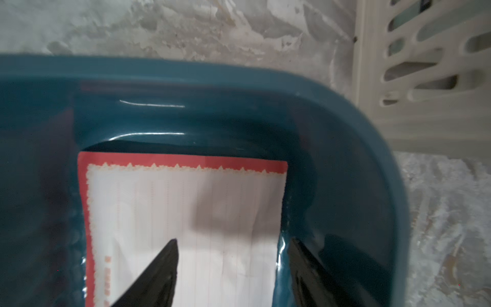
- The distance from the gripper fingertips to the stationery paper sheet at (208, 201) is what?
(1) 1.5 cm
(2) 3.0 cm
- (2)
